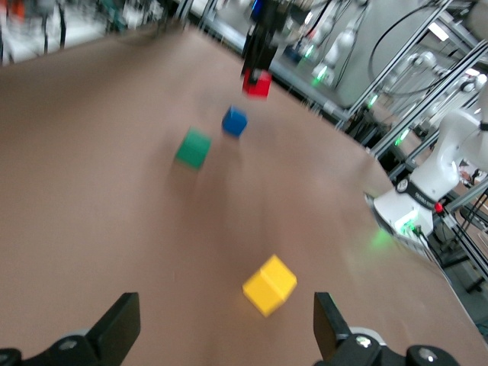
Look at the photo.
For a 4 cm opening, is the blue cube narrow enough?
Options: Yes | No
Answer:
No
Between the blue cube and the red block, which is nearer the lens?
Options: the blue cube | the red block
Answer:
the red block
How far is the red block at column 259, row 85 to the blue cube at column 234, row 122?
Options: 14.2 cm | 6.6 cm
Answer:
14.2 cm
